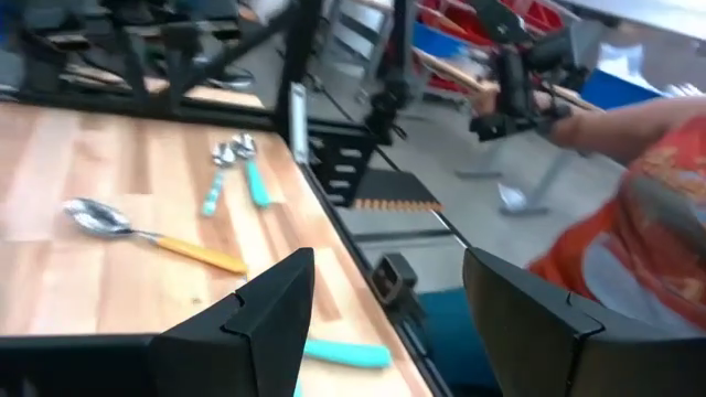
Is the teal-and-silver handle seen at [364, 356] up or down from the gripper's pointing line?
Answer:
Down.
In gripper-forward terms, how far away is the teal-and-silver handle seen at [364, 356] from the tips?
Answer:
17.6 centimeters.
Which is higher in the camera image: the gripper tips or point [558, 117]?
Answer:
Point [558, 117].
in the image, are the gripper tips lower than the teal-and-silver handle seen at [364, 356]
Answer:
No.
